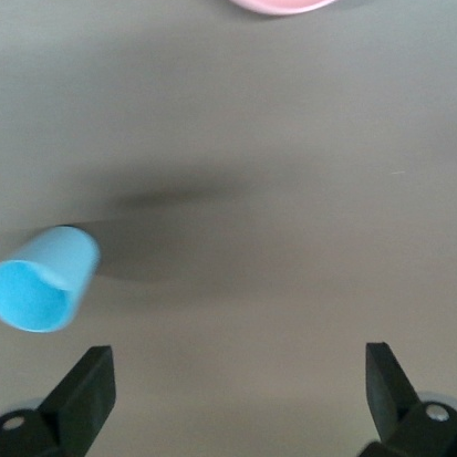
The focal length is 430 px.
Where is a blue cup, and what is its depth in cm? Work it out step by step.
Position in the image: (32, 290)
Endpoints: (23, 247), (71, 319)
Apparent size = sqrt((71 - 23)**2 + (319 - 247)**2) = 87 px
Physical size ~ 7.7 cm
Depth = focal length * physical size / apparent size = 430 * 7.7 / 87 = 38.1 cm
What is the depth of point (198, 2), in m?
0.345
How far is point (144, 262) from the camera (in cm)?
45.1
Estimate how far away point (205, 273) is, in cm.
45.4
